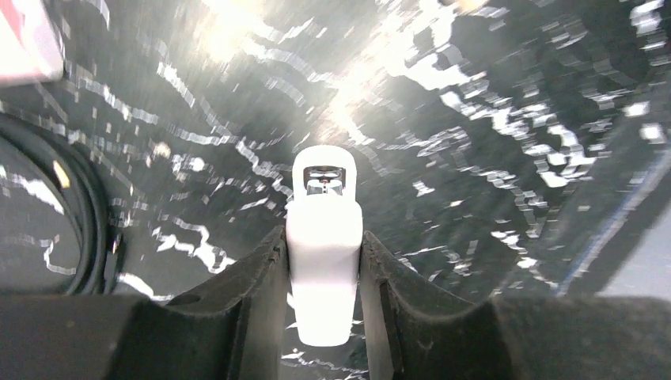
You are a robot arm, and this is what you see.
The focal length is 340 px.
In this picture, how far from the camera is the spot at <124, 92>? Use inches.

7.6

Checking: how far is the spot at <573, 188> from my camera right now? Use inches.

12.1

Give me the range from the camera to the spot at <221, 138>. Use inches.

8.5

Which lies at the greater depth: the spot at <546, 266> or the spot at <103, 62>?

spot at <546, 266>

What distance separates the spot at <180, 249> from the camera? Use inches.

9.1

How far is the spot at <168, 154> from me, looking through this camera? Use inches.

8.3

